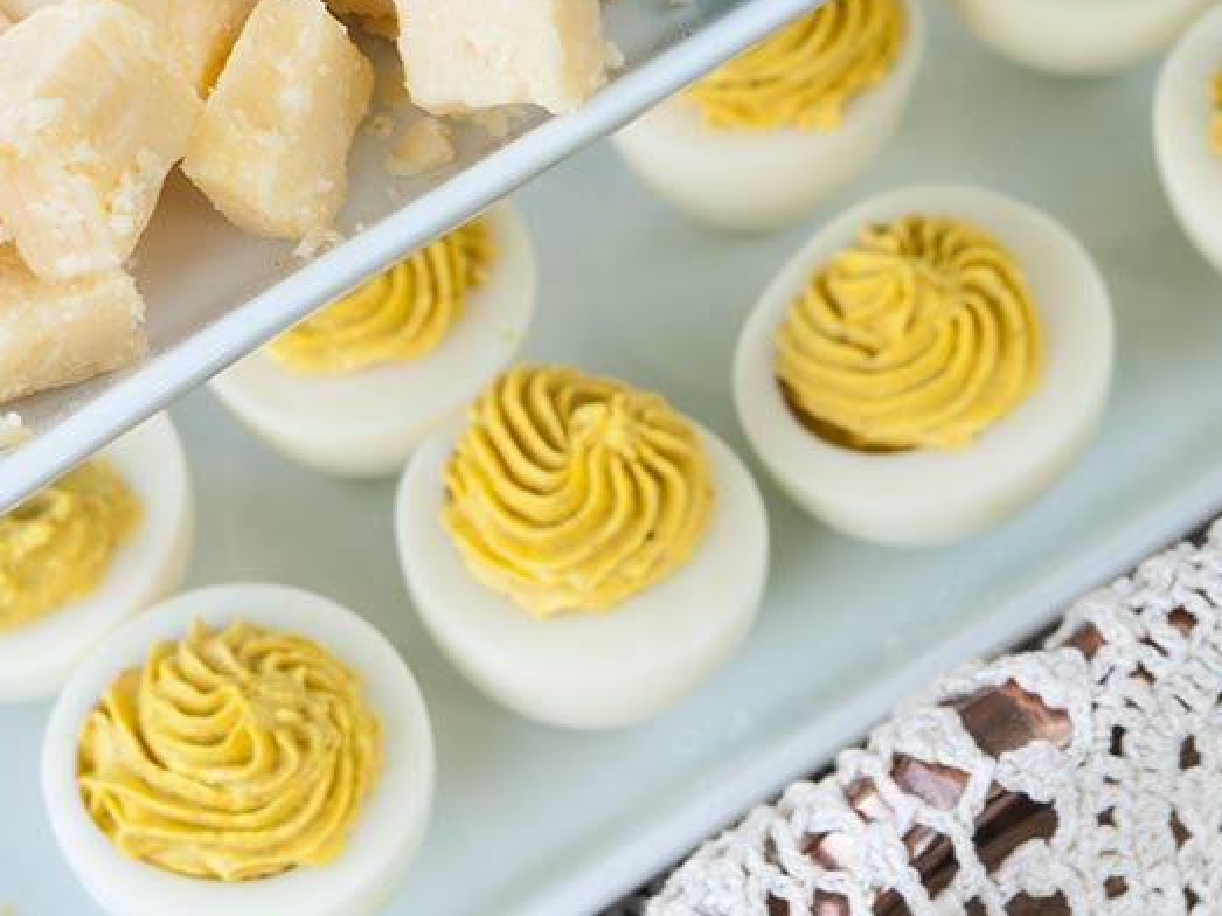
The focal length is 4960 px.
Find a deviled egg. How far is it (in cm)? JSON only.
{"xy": [239, 772], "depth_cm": 55.4}
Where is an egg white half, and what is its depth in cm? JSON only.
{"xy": [297, 891], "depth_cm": 55.5}
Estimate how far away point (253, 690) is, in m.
0.56
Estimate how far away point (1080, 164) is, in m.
0.64
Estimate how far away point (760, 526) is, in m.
0.59
